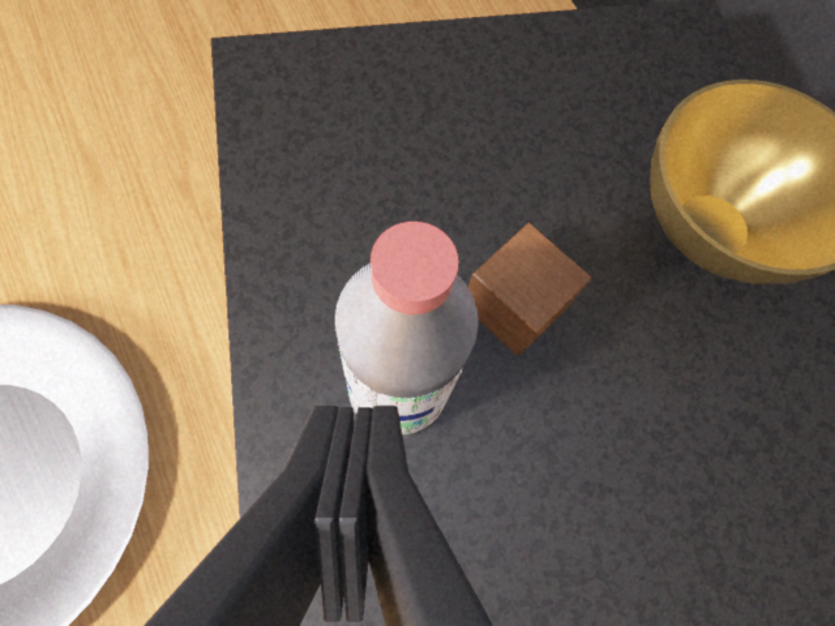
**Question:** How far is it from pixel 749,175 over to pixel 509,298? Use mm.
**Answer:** 221

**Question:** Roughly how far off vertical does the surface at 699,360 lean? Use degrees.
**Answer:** 90

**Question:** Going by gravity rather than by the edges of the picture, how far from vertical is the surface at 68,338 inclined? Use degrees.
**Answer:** 62

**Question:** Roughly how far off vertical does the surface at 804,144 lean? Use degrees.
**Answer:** 22

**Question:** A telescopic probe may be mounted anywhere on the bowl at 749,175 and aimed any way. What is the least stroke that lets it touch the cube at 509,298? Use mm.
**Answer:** 61

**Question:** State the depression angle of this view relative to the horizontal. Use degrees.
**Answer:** 69

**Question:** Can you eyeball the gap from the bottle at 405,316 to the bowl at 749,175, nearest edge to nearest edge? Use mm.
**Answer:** 156

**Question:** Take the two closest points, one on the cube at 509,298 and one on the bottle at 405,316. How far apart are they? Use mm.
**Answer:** 41

